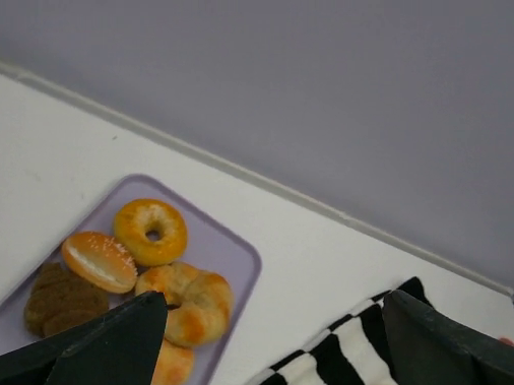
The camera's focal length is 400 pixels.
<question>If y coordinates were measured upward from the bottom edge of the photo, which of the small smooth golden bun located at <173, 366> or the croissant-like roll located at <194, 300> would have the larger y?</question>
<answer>the croissant-like roll</answer>
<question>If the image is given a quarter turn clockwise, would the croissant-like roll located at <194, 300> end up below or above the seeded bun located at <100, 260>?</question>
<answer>below</answer>
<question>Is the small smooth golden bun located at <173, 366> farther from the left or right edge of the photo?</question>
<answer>right</answer>
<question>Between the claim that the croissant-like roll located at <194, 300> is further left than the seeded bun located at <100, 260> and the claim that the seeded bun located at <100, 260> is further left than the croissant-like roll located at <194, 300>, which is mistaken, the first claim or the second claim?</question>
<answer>the first claim</answer>
